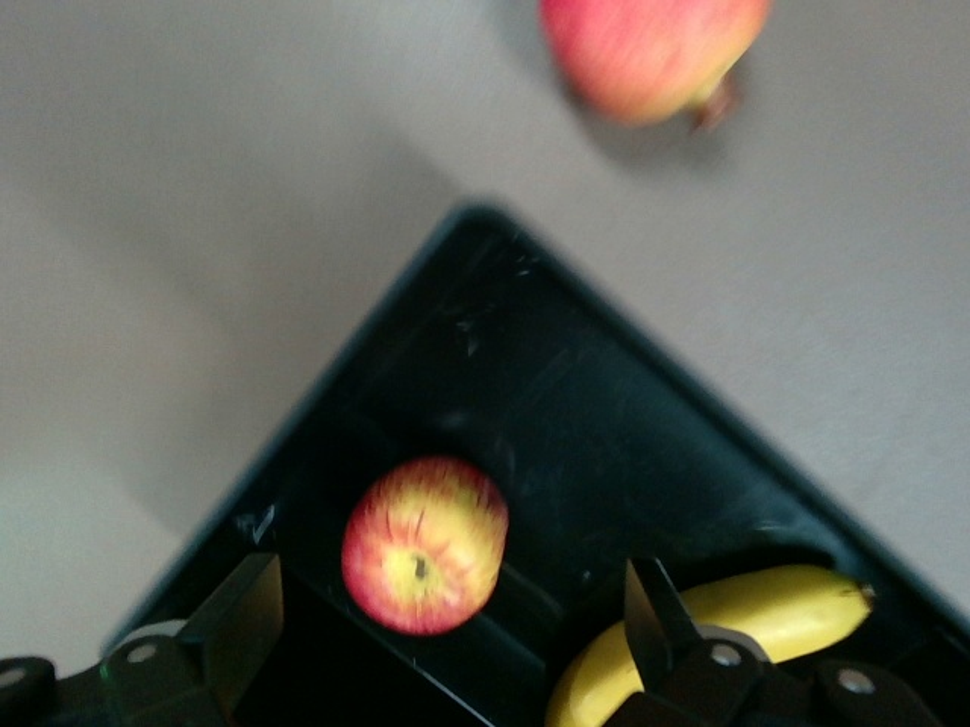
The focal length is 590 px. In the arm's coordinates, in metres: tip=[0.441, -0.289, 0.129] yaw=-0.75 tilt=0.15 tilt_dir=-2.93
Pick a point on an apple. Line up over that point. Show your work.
Apple: at (426, 530)
Spot straight below the gripper: (493, 435)
Error right in the picture ≈ -0.022 m
Error up in the picture ≈ -0.018 m
Picture right, in the arm's axes = (cos(yaw), sin(yaw)) = (cos(-0.75), sin(-0.75)) = (0.732, -0.682)
Picture up, in the arm's axes = (-sin(yaw), cos(yaw)) = (0.682, 0.732)
Move = error right · picture right + error up · picture up = -0.022 · (0.732, -0.682) + (-0.018) · (0.682, 0.732) = (-0.028, 0.002) m
Target = tip + move = (0.441, -0.289) + (-0.028, 0.002) = (0.413, -0.287) m
Distance to move = √((-0.028)² + 0.002²) = 0.028 m
Lined up before the move (within 0.02 m)? 0.028 ≥ 0.02, so no
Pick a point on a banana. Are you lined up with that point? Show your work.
Banana: at (796, 609)
Spot straight below the gripper: (493, 435)
Error right in the picture ≈ 0.141 m
Error up in the picture ≈ -0.069 m
Picture right, in the arm's axes = (cos(yaw), sin(yaw)) = (cos(-0.75), sin(-0.75)) = (0.732, -0.682)
Picture up, in the arm's axes = (-sin(yaw), cos(yaw)) = (0.682, 0.732)
Move = error right · picture right + error up · picture up = 0.141 · (0.732, -0.682) + (-0.069) · (0.682, 0.732) = (0.056, -0.147) m
Target = tip + move = (0.441, -0.289) + (0.056, -0.147) = (0.497, -0.436) m
Distance to move = √(0.056² + (-0.147)²) = 0.157 m
Lined up (within 0.02 m)? 0.157 ≥ 0.02, so no
